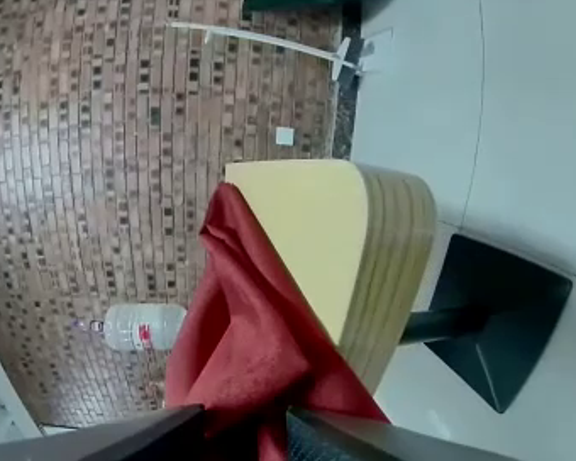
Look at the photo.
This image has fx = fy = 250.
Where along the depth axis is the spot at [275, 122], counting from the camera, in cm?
134.5 cm
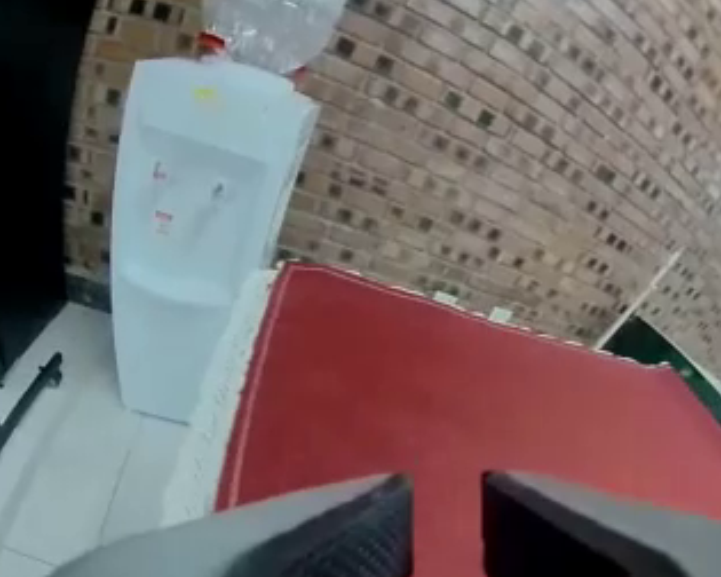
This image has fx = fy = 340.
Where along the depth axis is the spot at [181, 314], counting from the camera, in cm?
73.2 cm
